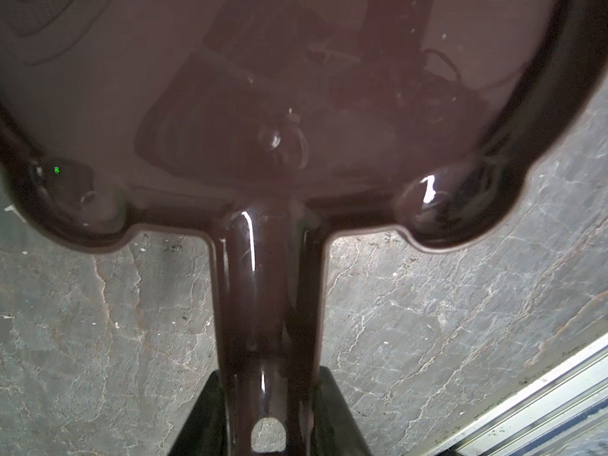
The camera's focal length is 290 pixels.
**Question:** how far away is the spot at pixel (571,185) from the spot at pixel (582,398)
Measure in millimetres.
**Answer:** 179

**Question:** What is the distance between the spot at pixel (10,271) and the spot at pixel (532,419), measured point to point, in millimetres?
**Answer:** 384

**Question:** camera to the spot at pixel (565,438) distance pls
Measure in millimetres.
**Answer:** 267

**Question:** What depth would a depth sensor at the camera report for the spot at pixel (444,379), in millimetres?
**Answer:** 226

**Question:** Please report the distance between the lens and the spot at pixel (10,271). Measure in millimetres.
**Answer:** 150

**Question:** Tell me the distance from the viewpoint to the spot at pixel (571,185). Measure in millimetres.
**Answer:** 164

